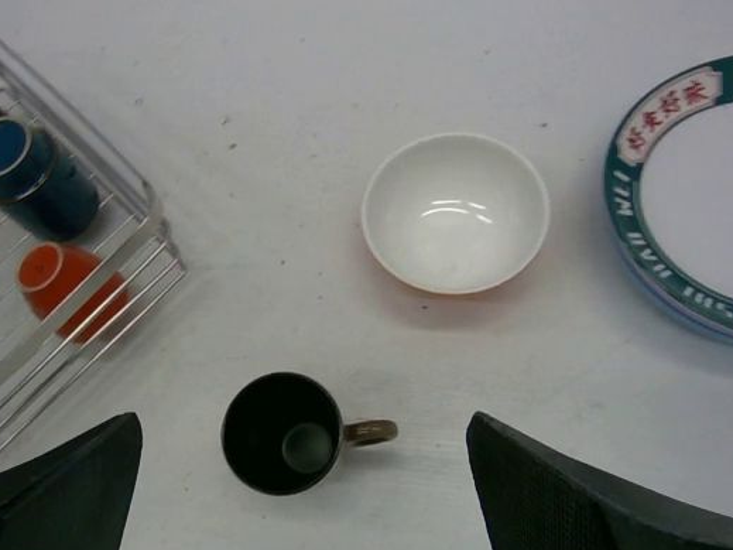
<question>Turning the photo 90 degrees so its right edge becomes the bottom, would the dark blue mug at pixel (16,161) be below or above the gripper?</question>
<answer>above</answer>
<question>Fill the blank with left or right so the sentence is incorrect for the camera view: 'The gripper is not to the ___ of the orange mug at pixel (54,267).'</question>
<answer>right</answer>
